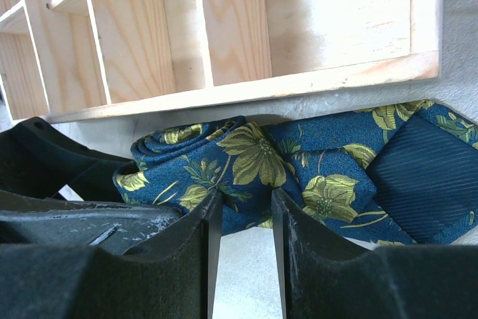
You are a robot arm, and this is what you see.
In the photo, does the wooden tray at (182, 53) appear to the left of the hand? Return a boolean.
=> true
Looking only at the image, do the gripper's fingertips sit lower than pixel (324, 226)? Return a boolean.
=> false
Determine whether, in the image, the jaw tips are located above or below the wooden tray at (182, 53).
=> below
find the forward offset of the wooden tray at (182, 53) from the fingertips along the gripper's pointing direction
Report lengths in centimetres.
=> 9.7 cm
